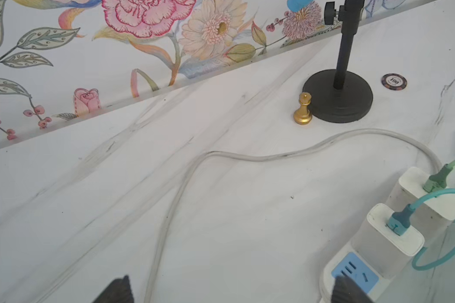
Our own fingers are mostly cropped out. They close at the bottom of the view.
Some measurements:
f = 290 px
The camera is separated from the gold pawn by 45.5 centimeters.
Relative to the gripper, the gold pawn is on the right.
